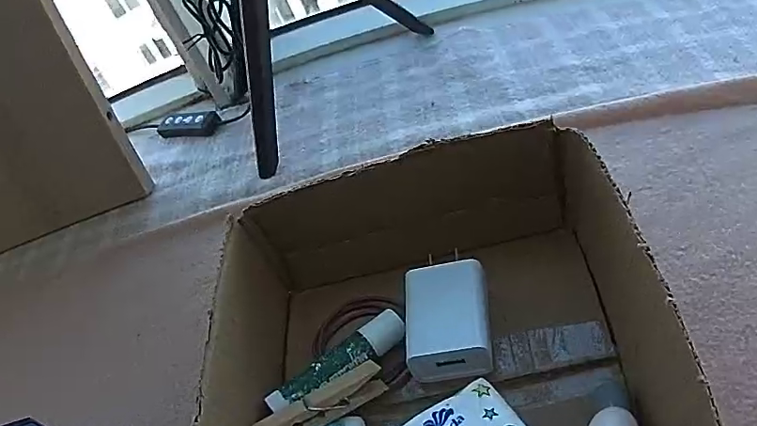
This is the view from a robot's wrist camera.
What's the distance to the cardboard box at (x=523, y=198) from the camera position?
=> 27 centimeters.
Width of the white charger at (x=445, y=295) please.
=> 3 centimeters.
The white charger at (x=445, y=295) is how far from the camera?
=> 24 centimeters.
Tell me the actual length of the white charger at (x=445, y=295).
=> 5 centimeters.
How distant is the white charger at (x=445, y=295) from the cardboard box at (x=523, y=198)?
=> 7 centimeters.
